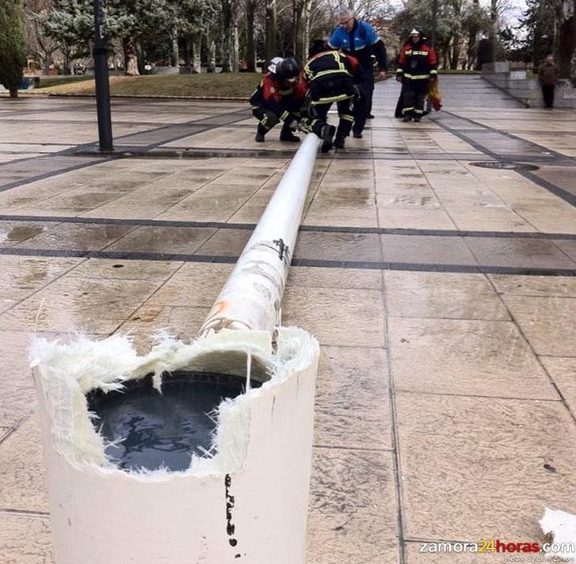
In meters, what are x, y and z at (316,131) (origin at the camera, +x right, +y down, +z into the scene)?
(0.43, -2.25, 10.92)

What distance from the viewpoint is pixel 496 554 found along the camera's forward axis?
7.28 feet

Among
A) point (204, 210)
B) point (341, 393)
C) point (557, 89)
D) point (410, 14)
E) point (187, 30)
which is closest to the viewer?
point (341, 393)

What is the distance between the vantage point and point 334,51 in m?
11.0

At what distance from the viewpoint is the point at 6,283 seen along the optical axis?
4762 mm

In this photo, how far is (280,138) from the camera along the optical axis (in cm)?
1305

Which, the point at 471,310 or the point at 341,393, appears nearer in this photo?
the point at 341,393

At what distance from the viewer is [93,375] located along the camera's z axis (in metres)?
1.44

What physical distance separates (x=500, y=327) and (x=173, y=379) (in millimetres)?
2898

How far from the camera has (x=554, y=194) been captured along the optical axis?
8094 mm

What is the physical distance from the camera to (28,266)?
5.14 metres

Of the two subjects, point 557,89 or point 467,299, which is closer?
point 467,299

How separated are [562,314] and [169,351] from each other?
3.31m

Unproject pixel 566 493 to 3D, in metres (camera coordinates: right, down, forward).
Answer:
(0.96, 0.73, 2.51)

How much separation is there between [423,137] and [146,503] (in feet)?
44.9

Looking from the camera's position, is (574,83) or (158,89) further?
(158,89)

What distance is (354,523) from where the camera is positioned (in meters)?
2.34

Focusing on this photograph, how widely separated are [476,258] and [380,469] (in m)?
3.14

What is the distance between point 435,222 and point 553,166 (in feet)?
14.8

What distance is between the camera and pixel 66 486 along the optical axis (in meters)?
1.36

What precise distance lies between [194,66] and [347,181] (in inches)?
1364

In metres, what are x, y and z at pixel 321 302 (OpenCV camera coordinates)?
(0.20, 0.13, 4.45)

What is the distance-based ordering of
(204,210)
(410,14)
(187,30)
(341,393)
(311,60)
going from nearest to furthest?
(341,393) < (204,210) < (311,60) < (187,30) < (410,14)
